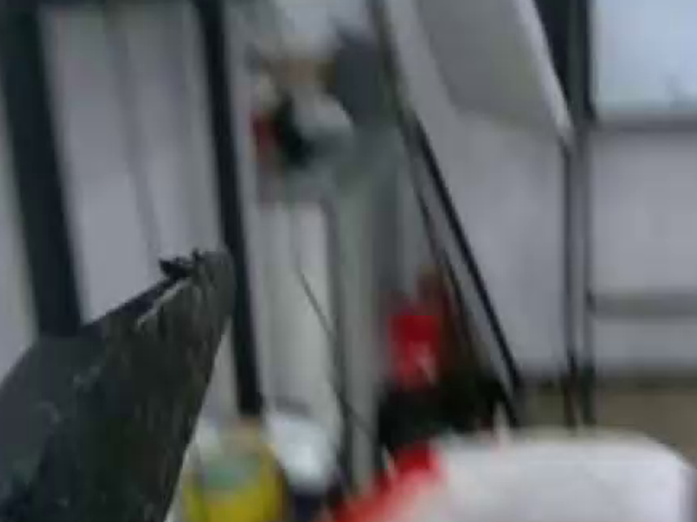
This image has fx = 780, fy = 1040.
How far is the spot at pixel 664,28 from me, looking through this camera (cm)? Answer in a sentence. Along the camera's viewing axis, the spot at pixel 664,28 is 239.8 centimetres out.
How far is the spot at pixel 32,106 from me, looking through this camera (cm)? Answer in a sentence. Along the camera's viewing axis, the spot at pixel 32,106 is 82.2 centimetres out.
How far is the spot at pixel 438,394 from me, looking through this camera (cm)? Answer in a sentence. Along the camera's viewing axis, the spot at pixel 438,394 is 243.4 centimetres out.
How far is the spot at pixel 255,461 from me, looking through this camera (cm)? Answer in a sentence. Along the camera's viewing axis, the spot at pixel 255,461 is 111.4 centimetres out.
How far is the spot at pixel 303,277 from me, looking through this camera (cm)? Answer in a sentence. Along the camera's viewing axis, the spot at pixel 303,277 is 183.0 centimetres out.
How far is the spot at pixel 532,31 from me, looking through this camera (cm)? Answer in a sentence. Along the camera's viewing axis, the spot at pixel 532,31 is 144.8 centimetres out.
